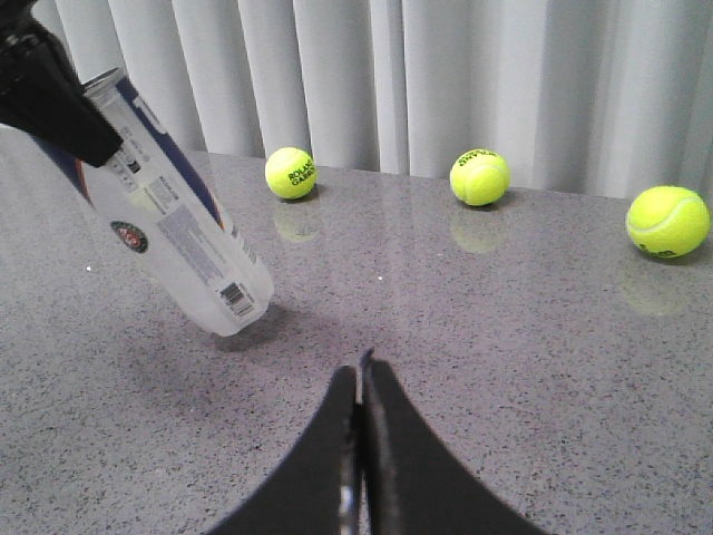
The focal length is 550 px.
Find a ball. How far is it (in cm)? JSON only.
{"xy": [670, 216], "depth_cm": 50.1}
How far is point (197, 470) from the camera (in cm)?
36.1
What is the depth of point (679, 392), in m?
0.380
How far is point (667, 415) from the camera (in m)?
0.365
